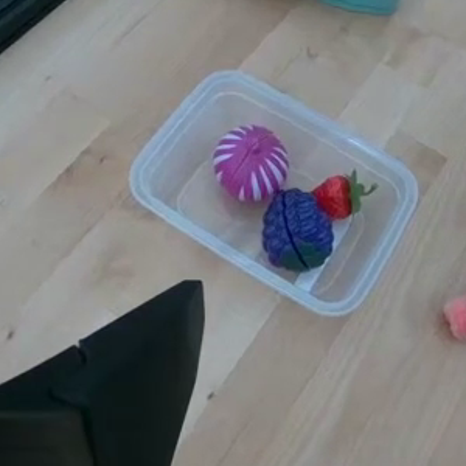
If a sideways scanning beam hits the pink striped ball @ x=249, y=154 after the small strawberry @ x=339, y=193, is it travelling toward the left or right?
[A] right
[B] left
[B]
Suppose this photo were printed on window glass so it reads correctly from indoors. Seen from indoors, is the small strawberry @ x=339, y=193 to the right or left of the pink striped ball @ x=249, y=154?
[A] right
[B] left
[A]
